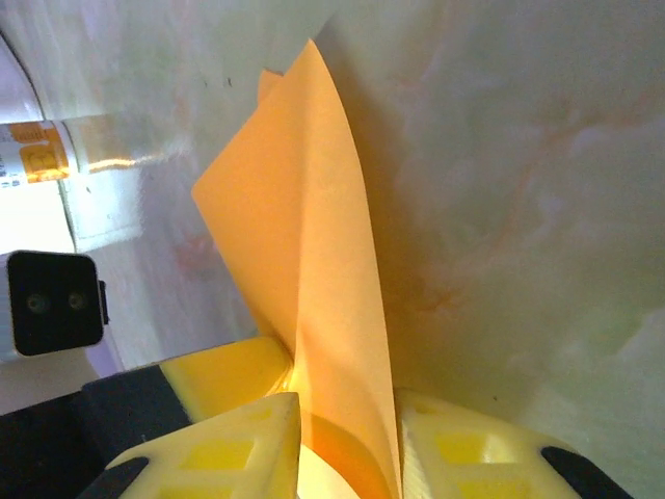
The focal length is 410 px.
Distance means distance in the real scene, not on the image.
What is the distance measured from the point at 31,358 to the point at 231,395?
0.088 metres

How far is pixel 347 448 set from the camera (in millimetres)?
116

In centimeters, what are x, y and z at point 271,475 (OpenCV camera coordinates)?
(-1.0, 3.5, 6.2)

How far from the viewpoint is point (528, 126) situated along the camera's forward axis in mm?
65

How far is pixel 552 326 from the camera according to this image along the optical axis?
72 millimetres

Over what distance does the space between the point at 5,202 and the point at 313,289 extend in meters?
0.483

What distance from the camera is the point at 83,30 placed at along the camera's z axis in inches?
8.86

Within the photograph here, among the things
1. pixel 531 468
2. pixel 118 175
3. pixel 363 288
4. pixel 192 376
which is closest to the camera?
pixel 531 468

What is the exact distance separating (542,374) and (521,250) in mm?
25

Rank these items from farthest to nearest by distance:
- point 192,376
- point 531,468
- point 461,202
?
point 192,376, point 461,202, point 531,468

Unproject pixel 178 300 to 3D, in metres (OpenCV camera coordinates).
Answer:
(-0.096, 0.031, 0.246)

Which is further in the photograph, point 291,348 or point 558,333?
point 291,348

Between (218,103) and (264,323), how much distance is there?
0.263 ft

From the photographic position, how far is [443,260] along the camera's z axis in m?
0.086

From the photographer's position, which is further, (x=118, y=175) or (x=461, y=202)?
(x=118, y=175)

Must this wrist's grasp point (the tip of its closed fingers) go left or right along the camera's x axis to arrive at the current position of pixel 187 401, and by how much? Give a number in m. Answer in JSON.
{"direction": "left", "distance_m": 0.048}

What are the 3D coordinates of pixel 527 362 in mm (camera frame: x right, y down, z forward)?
(37, 22, 78)

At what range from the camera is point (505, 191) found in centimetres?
7.1

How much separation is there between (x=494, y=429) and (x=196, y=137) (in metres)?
0.141

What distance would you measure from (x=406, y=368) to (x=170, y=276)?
0.179 metres

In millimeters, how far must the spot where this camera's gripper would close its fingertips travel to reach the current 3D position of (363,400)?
15

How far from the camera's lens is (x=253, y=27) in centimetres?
11.1

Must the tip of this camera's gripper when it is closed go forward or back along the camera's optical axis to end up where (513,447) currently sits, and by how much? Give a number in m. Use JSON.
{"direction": "back", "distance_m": 0.029}

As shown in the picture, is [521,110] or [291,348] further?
[291,348]

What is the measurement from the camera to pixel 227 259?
0.161 meters

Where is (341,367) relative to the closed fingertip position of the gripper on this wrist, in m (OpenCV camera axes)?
(0.000, -0.004, 0.021)

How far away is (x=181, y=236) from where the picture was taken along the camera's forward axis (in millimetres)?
205
